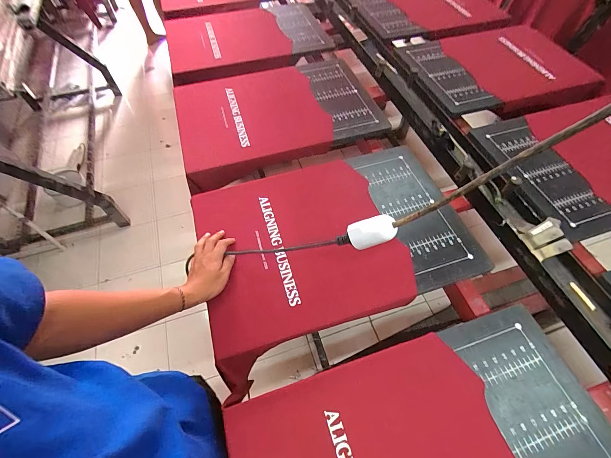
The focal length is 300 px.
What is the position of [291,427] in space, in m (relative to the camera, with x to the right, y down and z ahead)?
(-0.024, 0.328, 0.497)

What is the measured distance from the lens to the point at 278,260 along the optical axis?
2.151ft

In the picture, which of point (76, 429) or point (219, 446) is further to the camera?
point (219, 446)

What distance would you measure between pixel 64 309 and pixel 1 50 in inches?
46.44

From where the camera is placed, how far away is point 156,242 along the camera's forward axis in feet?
6.119

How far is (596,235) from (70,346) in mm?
1072

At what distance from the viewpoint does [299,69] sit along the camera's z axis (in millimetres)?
1127

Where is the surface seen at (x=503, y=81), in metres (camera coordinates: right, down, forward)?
(0.890, -0.664, 1.355)

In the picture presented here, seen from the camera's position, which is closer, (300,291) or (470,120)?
(300,291)

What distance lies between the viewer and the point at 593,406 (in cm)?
51.3

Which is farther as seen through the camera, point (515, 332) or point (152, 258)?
point (152, 258)

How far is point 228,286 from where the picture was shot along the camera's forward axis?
24.99 inches

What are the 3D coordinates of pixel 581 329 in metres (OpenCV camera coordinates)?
(0.544, 0.198, 0.594)

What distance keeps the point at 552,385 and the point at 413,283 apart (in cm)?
28.1

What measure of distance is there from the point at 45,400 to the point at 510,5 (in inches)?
103.52

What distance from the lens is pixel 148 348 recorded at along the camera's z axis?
1.386m

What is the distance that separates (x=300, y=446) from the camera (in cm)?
48.4

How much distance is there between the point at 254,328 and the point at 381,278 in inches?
10.92

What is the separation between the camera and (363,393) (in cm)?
51.8

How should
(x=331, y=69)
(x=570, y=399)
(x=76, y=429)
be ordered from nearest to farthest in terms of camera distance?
(x=76, y=429), (x=570, y=399), (x=331, y=69)

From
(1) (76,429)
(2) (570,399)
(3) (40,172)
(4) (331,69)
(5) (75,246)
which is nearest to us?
(1) (76,429)

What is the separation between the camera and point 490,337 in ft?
1.878

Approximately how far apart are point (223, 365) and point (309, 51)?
1.143 metres
